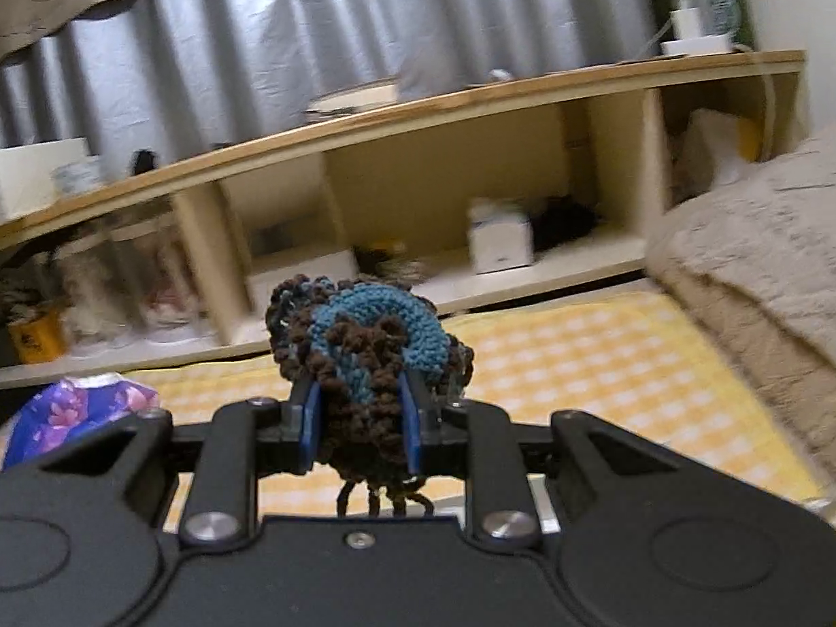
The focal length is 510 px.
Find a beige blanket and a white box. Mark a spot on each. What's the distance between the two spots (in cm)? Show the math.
Beige blanket: pixel (795, 259), depth ≈ 35.2 cm
White box: pixel (500, 236), depth ≈ 77.1 cm
Gap in the image plane ≈ 20.1 cm
Depth gap = 77.1 − 35.2 = 41.9 cm
Total distance = √(gap in the image plane² + depth gap²) = √(20.1² + 41.9²) = 46.5 cm
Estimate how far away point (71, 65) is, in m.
0.938
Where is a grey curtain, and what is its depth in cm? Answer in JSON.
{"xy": [354, 8], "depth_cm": 90.1}
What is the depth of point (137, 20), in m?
0.929
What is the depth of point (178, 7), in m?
0.907
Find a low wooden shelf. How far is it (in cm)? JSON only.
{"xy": [354, 124], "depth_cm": 65.0}
